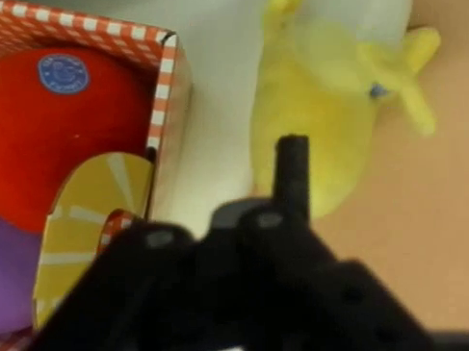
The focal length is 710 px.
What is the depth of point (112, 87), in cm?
31.1
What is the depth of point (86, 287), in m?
0.104
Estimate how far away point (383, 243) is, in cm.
35.4
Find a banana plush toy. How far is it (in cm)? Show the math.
Pixel: (344, 58)
Opposite edges: (258, 81), (421, 91)
Apparent size = sqrt((421 - 258)^2 + (91 - 81)^2) = 163 px
Real size: about 7.4 cm
Distance = focal length * real size / apparent size = 710 * 7.4 / 163 = 32.2 cm
